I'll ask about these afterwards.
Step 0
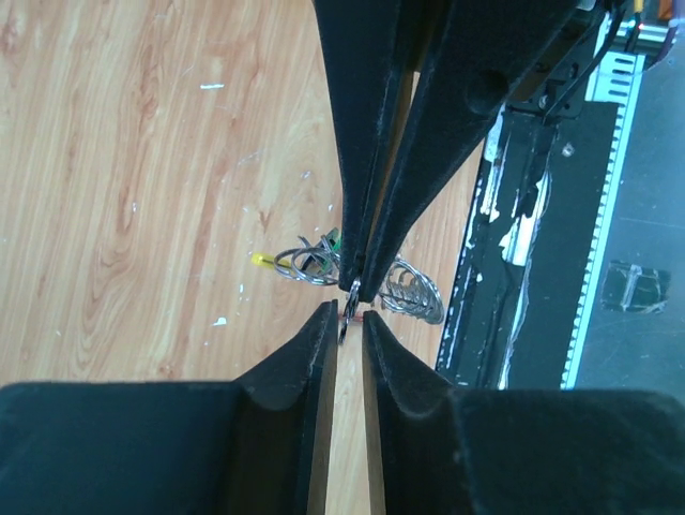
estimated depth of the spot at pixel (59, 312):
46.4 cm
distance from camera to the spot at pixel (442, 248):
41.8 cm
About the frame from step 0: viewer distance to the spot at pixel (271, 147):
44.2 cm
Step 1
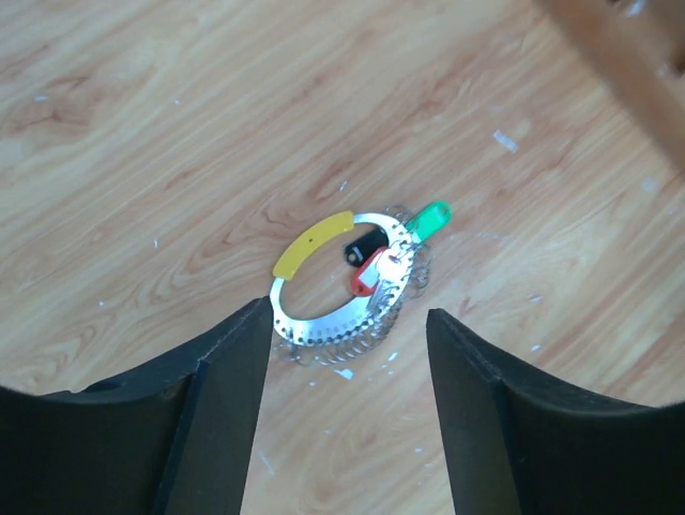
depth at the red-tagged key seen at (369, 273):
34.7 cm
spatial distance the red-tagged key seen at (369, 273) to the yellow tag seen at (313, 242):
5.3 cm
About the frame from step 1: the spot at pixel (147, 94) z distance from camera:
36.4 cm
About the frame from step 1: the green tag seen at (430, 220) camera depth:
36.3 cm
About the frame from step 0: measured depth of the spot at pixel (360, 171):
10.7 cm
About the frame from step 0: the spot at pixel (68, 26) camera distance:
47.4 cm
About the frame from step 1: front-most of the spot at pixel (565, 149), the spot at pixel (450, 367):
The spot at pixel (450, 367)
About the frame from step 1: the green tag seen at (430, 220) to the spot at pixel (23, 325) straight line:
34.5 cm
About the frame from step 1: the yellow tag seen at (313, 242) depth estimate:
34.7 cm
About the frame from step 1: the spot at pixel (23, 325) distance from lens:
33.2 cm
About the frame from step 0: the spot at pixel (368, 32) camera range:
8.2 cm
